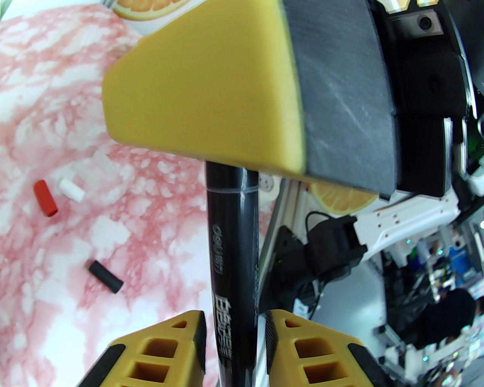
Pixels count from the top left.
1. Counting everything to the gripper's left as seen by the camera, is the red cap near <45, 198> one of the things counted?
yes
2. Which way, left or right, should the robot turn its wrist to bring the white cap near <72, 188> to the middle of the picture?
left
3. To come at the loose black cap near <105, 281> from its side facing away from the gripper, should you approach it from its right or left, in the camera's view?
left
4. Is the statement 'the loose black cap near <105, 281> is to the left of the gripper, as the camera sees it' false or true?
true
